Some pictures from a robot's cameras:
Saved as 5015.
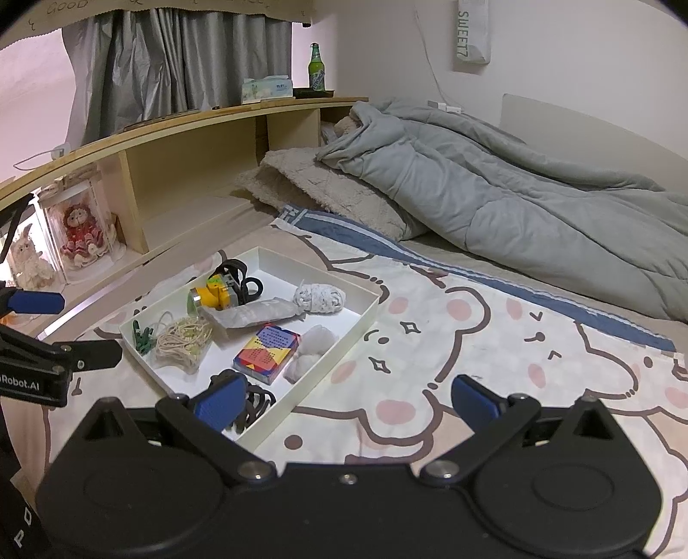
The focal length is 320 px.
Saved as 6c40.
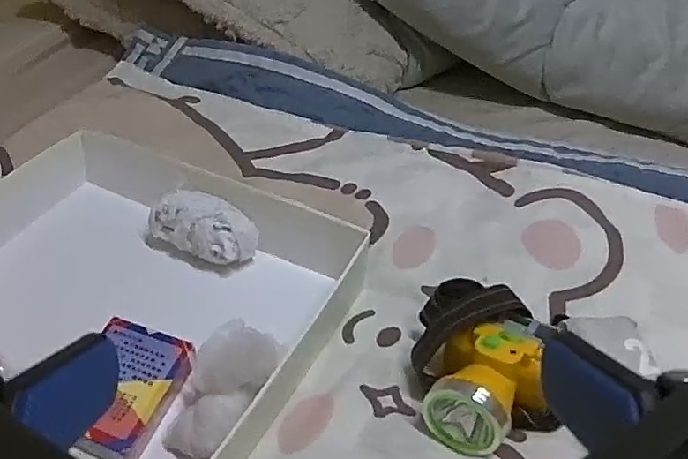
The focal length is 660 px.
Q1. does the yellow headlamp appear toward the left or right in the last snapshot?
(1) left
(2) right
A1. 2

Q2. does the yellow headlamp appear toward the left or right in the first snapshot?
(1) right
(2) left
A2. 2

